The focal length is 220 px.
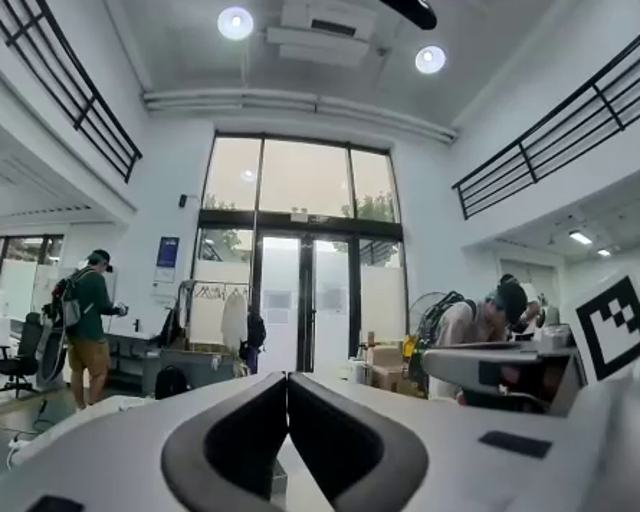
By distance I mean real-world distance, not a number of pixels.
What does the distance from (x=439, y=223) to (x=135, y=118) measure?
5804 mm

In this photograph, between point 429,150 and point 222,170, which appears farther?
point 429,150

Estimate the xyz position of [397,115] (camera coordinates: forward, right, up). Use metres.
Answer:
(3.937, 1.611, 2.792)

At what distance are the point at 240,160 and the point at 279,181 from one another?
0.854m

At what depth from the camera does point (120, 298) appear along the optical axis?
2.270 metres

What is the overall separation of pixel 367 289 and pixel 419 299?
83.6 centimetres

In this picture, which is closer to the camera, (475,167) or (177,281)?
(177,281)

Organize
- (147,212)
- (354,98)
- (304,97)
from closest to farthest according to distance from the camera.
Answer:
(147,212)
(304,97)
(354,98)

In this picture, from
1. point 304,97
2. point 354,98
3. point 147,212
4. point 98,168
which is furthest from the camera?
point 354,98

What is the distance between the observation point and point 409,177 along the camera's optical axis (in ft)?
13.393

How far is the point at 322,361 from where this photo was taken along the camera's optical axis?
3.118 metres

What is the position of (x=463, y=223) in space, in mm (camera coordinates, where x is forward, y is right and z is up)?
(4085, 2907, 666)

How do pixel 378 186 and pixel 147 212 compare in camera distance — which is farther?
pixel 378 186

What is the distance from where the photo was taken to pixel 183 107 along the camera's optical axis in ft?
10.017

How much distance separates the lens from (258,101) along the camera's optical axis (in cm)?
337.5

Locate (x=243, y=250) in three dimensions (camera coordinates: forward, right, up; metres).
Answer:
(3.258, -1.186, 0.087)

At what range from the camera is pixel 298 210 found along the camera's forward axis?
3632mm

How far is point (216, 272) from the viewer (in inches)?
120.48

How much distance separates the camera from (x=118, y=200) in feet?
7.392

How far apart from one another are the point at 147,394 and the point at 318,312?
2.573m

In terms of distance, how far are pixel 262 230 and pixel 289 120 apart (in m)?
2.206

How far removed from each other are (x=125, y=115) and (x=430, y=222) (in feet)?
18.222

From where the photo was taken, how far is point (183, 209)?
2861 millimetres
